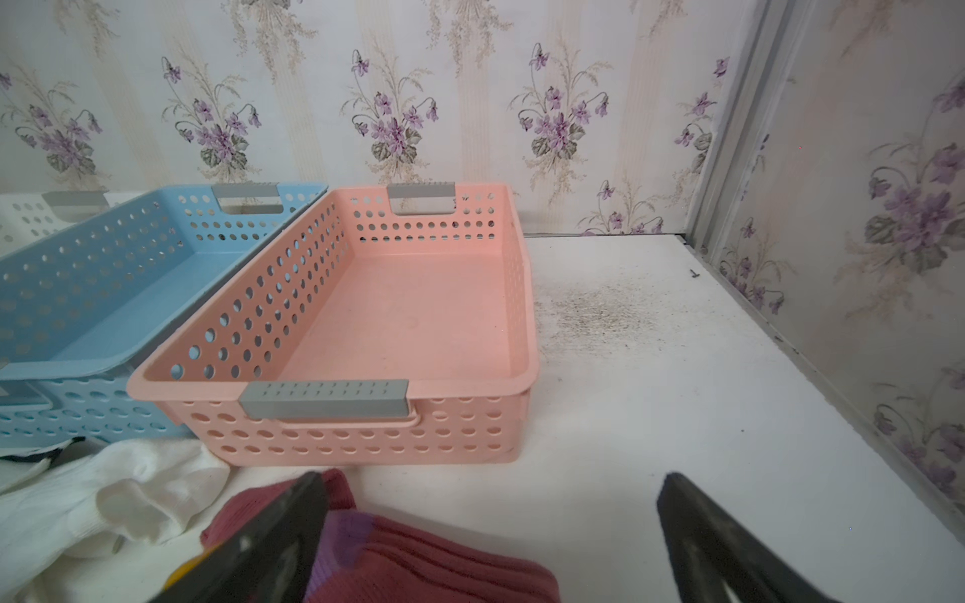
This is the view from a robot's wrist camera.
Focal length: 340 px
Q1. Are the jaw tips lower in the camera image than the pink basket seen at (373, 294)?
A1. Yes.

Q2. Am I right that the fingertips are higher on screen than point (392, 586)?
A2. Yes.

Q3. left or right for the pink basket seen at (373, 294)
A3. Going by the photo, left.

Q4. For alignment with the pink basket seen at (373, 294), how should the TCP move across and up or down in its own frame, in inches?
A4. Shift 4.9 in left and 2.8 in down.

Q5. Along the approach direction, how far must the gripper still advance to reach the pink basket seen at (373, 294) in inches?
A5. About 10.4 in.

